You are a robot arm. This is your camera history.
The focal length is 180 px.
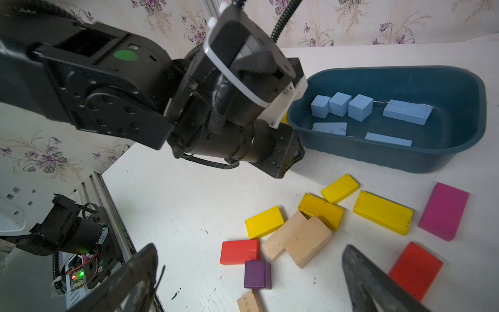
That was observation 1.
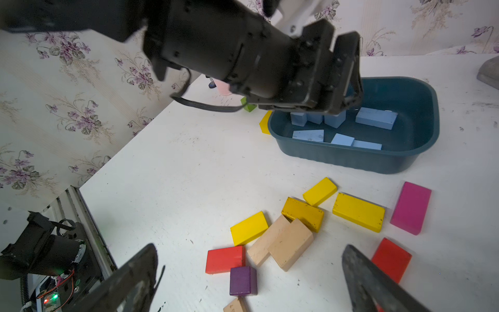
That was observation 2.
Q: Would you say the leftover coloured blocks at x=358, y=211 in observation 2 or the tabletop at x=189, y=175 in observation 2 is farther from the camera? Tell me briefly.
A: The tabletop, I'd say.
